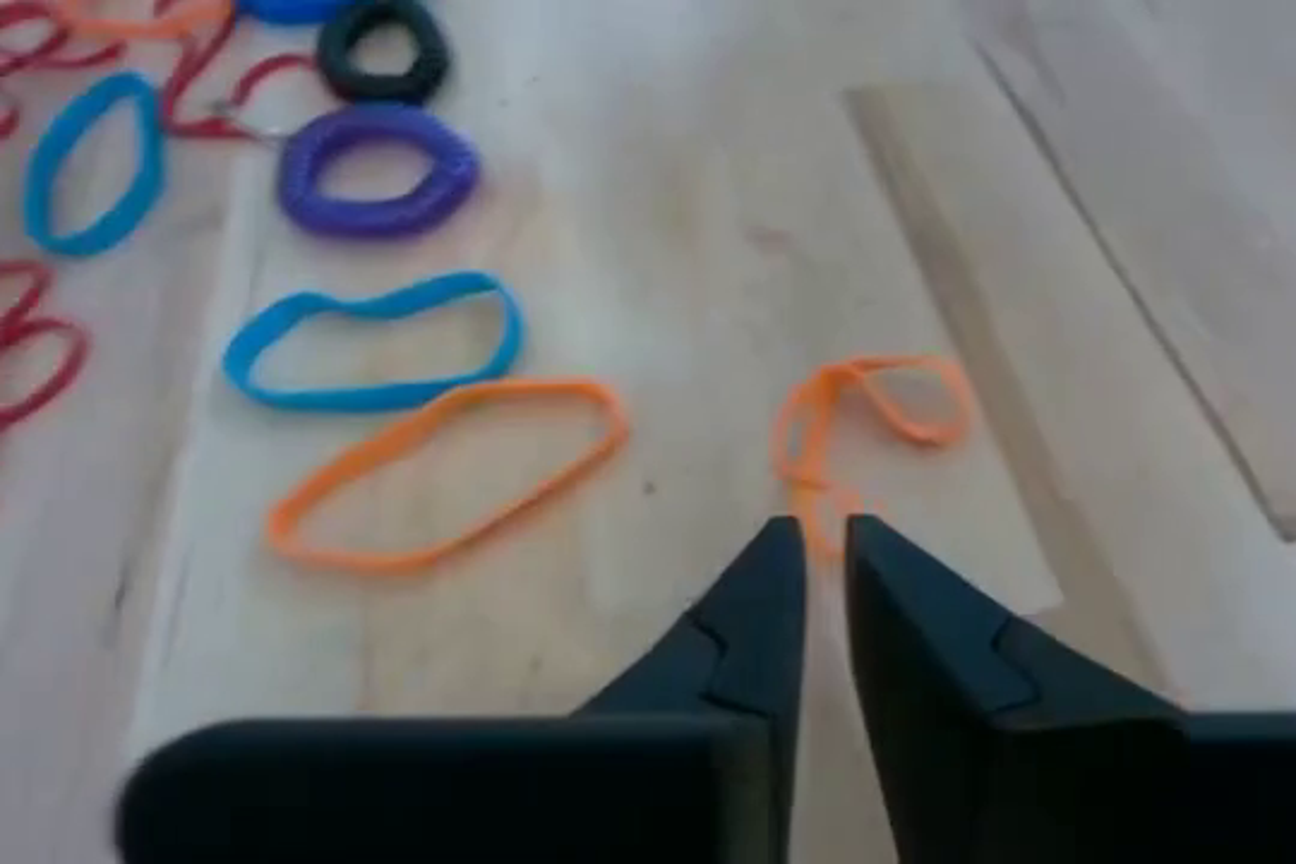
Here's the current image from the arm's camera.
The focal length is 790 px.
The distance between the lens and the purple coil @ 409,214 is 21 centimeters.
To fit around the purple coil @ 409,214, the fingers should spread 6 centimeters.
